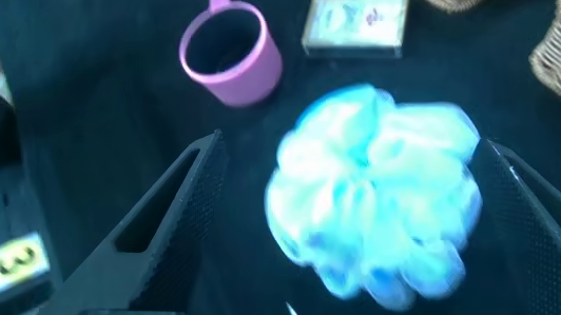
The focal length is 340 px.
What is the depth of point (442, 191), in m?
0.189
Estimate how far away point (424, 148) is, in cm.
19.3
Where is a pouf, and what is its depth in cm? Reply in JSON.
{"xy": [373, 198], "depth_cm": 18.3}
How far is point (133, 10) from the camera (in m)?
0.450
